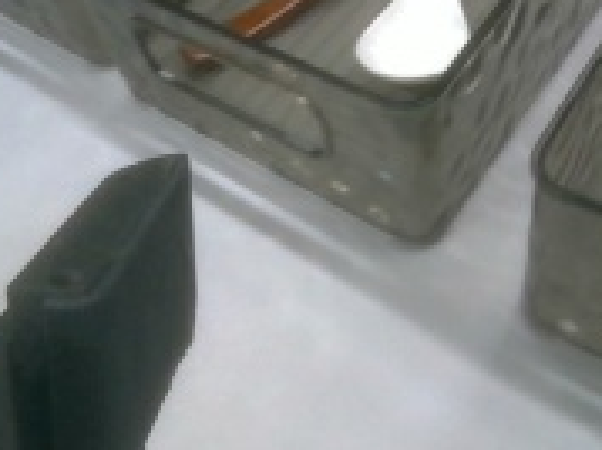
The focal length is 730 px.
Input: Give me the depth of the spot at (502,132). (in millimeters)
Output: 255
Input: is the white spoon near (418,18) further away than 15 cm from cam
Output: yes
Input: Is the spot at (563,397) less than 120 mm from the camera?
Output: no
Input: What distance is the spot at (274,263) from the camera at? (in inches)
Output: 10
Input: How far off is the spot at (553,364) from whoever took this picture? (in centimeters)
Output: 22
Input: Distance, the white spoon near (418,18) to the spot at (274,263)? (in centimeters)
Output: 11
